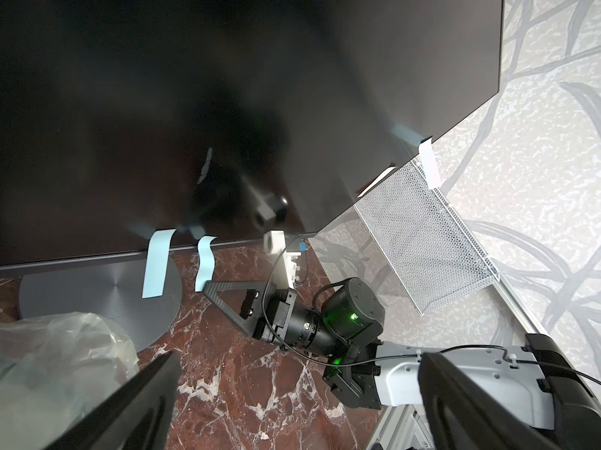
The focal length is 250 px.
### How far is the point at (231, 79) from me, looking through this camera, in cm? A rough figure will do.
14 centimetres

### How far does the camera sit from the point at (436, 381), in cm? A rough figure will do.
8 centimetres

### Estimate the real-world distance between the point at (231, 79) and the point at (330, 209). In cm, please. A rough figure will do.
31 centimetres

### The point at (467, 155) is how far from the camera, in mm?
633 millimetres

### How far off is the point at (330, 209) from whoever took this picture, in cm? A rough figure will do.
44 centimetres

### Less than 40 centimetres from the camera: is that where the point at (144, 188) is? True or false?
True

